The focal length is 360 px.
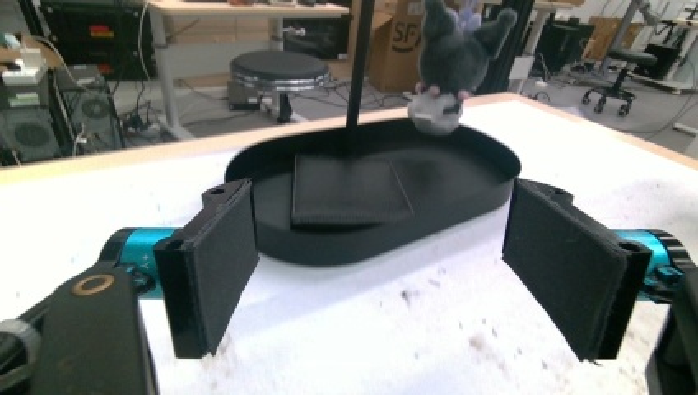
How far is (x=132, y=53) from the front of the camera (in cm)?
217.5

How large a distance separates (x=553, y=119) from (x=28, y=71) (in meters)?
1.573

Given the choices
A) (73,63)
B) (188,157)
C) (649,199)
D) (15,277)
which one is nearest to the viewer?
(15,277)

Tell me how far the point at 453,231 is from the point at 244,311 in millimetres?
178

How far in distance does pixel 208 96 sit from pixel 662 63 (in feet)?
13.264

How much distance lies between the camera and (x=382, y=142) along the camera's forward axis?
409 millimetres

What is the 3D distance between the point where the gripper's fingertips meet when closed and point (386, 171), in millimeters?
260

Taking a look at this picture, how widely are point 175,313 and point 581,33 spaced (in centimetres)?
437.9

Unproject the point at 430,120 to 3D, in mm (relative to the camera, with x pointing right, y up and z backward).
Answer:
(82, 77, -359)

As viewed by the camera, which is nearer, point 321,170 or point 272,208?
point 272,208

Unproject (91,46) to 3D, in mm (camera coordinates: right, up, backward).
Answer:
(-1538, 900, -2113)

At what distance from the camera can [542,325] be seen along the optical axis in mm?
228

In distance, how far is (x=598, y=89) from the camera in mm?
3151

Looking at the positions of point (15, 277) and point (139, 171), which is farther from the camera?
point (139, 171)

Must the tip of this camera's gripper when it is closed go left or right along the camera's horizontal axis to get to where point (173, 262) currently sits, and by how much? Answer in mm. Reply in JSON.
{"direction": "left", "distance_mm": 43}

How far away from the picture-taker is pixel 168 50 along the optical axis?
154.8 cm

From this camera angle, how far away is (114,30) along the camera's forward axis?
2097 mm

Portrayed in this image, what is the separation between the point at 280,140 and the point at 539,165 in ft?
0.995

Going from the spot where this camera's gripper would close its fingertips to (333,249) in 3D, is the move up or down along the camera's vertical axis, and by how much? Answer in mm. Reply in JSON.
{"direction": "down", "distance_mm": 27}

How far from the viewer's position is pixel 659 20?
3.324 metres

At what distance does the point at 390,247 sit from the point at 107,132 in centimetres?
148.7

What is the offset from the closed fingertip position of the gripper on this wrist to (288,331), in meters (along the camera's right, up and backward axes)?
(-0.044, -0.069, -0.091)

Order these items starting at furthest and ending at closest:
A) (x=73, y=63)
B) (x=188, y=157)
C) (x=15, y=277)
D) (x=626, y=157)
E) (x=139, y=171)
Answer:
(x=73, y=63) > (x=626, y=157) > (x=188, y=157) > (x=139, y=171) > (x=15, y=277)

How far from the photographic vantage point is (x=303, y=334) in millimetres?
204

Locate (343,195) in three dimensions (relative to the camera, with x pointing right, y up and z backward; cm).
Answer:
(-0.6, 0.2, -32.7)

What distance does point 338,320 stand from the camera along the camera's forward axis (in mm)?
215

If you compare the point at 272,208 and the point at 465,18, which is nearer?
the point at 272,208
